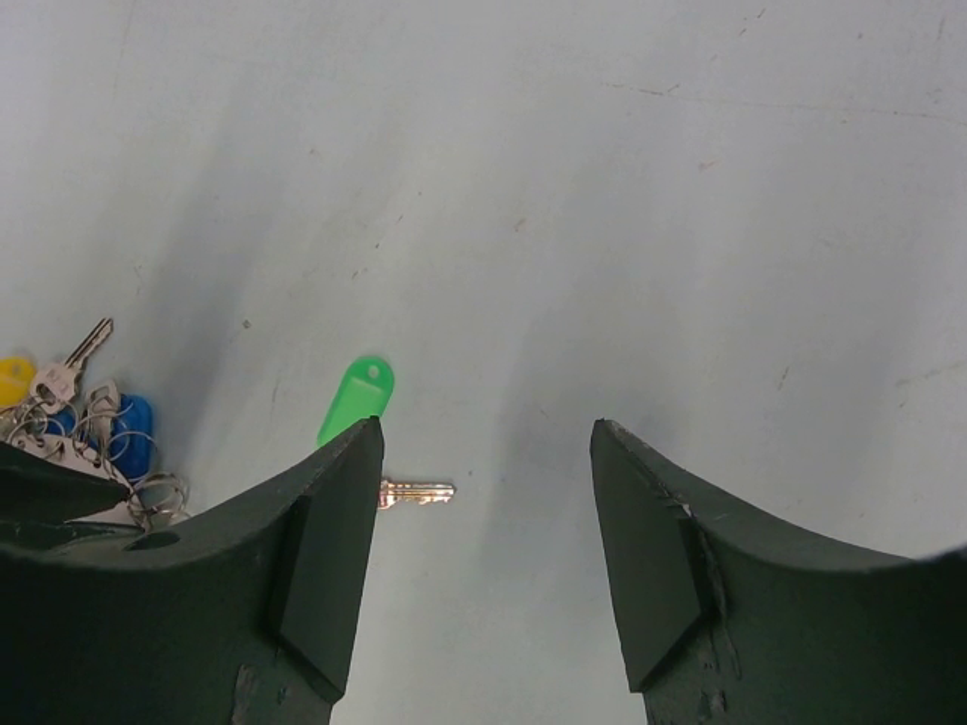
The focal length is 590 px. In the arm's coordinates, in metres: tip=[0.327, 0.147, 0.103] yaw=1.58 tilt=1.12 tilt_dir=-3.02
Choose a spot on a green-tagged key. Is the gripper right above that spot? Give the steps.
Green-tagged key: at (364, 391)
Spot straight below the gripper: (540, 455)
Gap right in the picture ≈ -0.073 m
Gap up in the picture ≈ 0.028 m
Picture right, in the arm's axes = (cos(yaw), sin(yaw)) = (cos(1.58), sin(1.58)) = (-0.009, 1.000)
Picture up, in the arm's axes = (-sin(yaw), cos(yaw)) = (-1.000, -0.009)
Move = gap right × picture right + gap up × picture up = -0.073 × (-0.009, 1.000) + 0.028 × (-1.000, -0.009) = (-0.027, -0.073) m
New position = tip + move = (0.327, 0.147) + (-0.027, -0.073) = (0.300, 0.074) m
Distance to move = √((-0.027)² + (-0.073)²) = 0.078 m
Lined up (within 0.02 m)? 0.078 ≥ 0.02, so no
